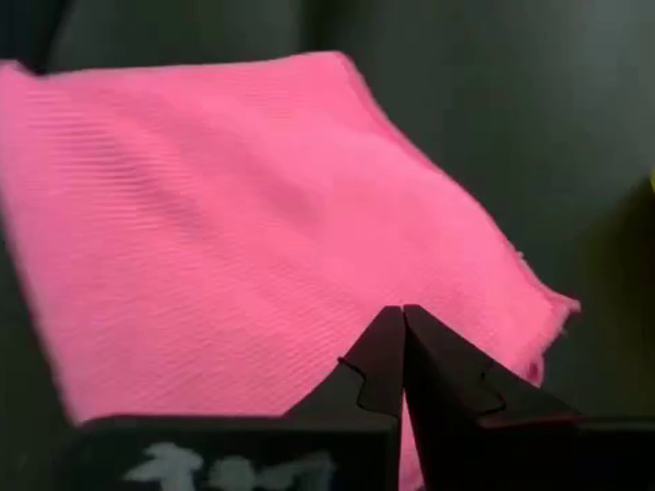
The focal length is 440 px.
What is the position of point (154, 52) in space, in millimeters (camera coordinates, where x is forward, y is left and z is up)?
(224, 85, 95)

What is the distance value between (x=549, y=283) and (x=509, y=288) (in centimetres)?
2.2

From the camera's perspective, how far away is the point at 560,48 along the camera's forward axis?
258 mm

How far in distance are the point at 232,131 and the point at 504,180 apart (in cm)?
11.8

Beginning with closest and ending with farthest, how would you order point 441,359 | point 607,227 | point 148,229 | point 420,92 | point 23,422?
point 441,359 < point 23,422 < point 148,229 < point 607,227 < point 420,92

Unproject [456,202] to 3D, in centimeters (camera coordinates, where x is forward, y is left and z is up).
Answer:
(17.2, -5.1, 1.7)

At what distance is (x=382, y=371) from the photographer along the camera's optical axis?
0.230ft

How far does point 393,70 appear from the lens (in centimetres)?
23.2

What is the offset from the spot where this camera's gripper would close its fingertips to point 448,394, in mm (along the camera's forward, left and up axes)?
(-41, -1, -4)

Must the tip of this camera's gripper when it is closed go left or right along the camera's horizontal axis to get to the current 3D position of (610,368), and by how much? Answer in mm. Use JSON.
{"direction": "right", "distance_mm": 81}

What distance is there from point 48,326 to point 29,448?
0.111ft

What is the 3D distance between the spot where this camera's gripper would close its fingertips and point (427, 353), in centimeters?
3.0

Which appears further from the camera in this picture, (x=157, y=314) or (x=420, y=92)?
(x=420, y=92)

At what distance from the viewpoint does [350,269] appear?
6.16 inches

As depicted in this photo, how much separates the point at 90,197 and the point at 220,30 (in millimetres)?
129

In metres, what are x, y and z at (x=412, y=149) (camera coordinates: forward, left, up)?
(0.195, -0.038, 0.043)

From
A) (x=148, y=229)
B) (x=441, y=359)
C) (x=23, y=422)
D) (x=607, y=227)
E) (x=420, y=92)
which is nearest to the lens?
(x=441, y=359)

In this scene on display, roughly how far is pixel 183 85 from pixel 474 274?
5.46 inches

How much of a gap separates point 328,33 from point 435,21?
0.226ft

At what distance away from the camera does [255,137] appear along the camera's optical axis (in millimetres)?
178

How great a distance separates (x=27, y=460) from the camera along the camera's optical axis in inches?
4.89

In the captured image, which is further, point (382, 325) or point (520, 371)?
point (520, 371)

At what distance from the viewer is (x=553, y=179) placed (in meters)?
0.197

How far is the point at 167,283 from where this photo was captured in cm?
14.6

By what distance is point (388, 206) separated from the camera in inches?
6.69

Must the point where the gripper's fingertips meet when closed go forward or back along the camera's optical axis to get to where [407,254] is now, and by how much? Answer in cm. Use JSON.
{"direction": "forward", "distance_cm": 5.2}

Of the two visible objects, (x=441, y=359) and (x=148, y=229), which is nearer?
(x=441, y=359)
